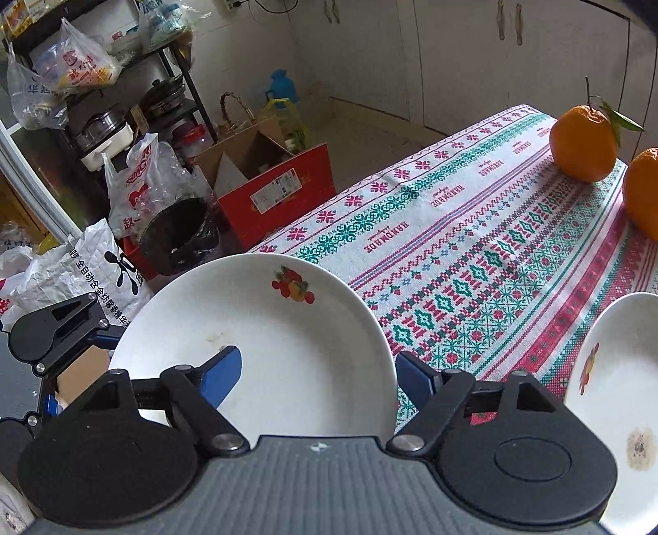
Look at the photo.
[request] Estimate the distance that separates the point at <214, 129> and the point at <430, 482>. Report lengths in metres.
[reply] 1.397 metres.
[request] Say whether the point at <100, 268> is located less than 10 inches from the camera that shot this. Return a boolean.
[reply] False
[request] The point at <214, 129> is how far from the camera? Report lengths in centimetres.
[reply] 115.7 centimetres.
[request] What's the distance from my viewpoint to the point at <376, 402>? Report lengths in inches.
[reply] 5.1 inches.
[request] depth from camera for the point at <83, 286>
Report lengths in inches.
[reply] 22.9 inches.
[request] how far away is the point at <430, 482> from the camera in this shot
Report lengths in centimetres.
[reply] 4.5 centimetres.
